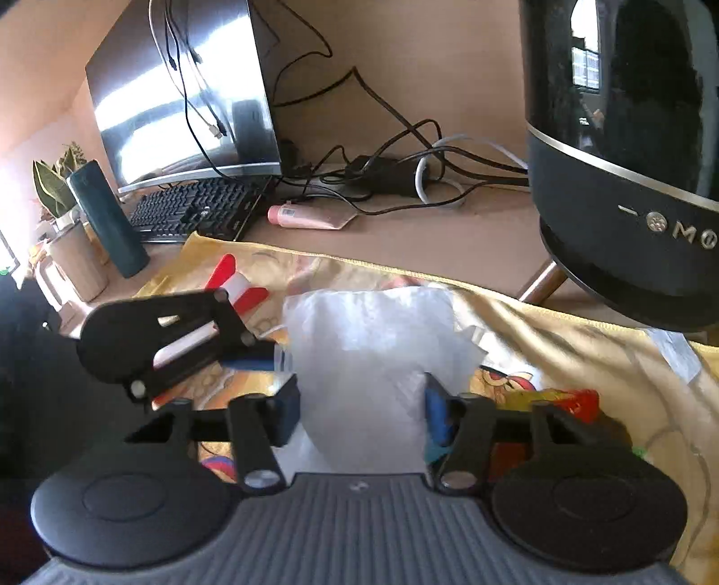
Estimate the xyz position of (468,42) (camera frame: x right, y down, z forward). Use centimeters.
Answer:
(12.6, -30.0, 28.7)

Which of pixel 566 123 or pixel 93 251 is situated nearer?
pixel 566 123

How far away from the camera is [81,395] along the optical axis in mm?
107

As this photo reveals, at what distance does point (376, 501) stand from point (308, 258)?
34.1 centimetres

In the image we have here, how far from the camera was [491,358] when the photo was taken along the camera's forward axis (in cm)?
22.3

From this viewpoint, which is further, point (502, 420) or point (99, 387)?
point (99, 387)

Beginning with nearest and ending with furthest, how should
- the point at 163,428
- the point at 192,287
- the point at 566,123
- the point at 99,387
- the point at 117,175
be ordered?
the point at 163,428, the point at 99,387, the point at 566,123, the point at 192,287, the point at 117,175

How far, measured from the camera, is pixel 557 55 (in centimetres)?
12.0

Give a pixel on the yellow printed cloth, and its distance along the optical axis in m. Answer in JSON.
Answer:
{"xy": [561, 324], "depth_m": 0.224}

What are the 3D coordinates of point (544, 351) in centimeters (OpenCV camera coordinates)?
(13.4, 3.7, 21.3)

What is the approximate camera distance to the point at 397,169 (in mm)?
426

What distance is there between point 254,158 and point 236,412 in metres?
0.376

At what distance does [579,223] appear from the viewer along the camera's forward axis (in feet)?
0.539

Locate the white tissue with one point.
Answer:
[373, 360]

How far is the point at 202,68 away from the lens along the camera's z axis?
33.0cm

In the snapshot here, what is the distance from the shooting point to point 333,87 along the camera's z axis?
41.7 cm

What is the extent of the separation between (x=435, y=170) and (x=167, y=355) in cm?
39.9

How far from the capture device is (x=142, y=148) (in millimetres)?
527

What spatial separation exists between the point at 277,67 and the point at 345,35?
0.132 m
